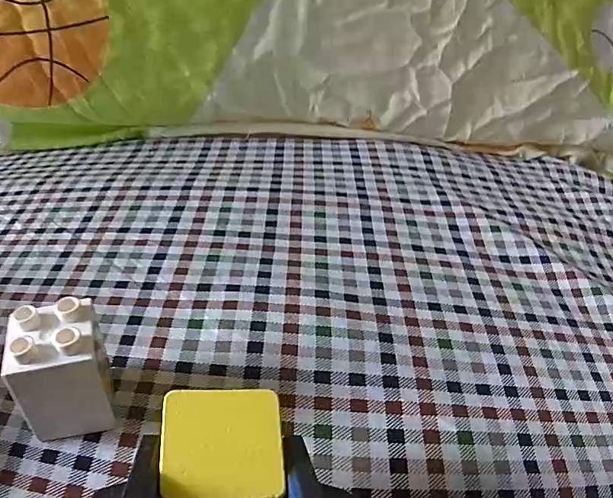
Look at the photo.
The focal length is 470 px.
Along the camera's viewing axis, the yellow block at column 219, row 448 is 9.8 cm out.
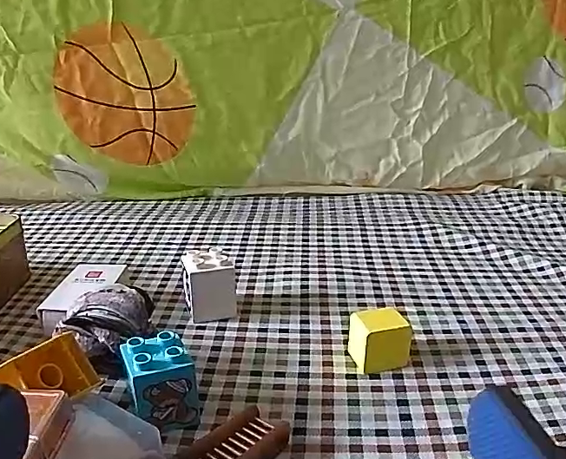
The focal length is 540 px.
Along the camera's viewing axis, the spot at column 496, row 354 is 30.8 cm out.
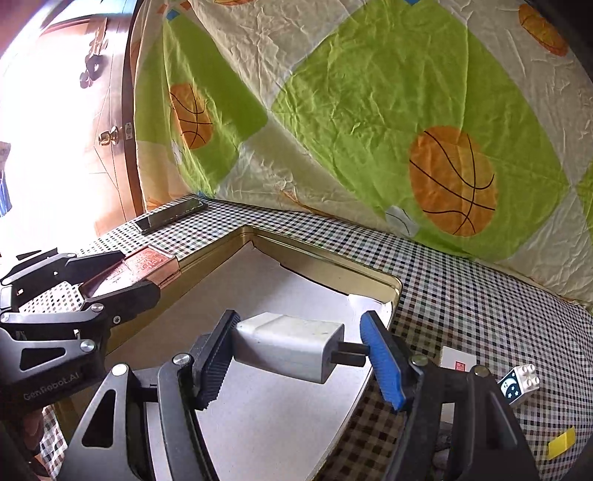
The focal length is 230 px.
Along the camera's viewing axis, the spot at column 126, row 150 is 48.0 cm out.
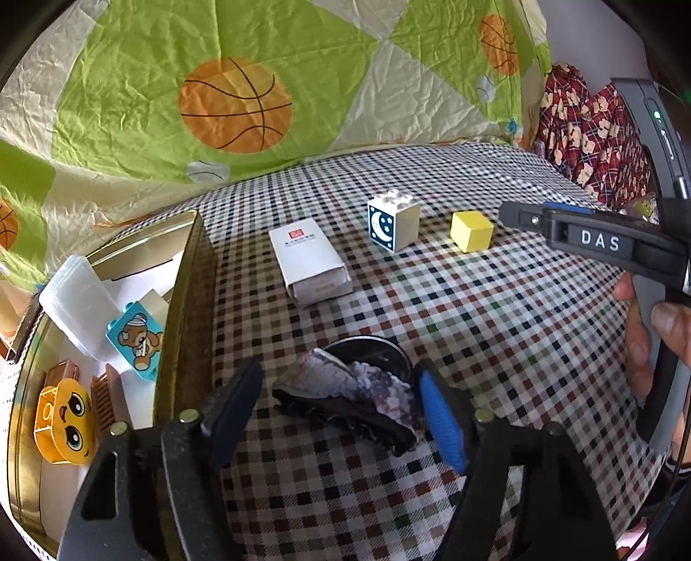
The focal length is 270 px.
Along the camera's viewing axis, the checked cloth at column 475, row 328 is 15.3 cm out.
